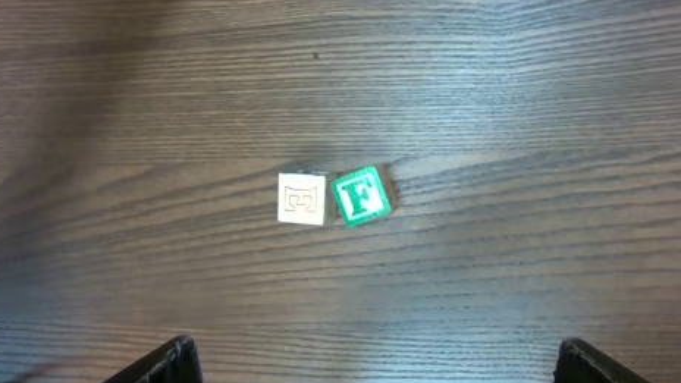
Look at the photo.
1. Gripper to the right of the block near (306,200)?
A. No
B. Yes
B
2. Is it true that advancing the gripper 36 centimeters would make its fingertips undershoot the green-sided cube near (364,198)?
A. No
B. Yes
A
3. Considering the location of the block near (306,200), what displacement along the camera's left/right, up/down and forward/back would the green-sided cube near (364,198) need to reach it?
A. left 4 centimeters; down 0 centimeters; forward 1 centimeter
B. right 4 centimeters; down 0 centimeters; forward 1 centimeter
A
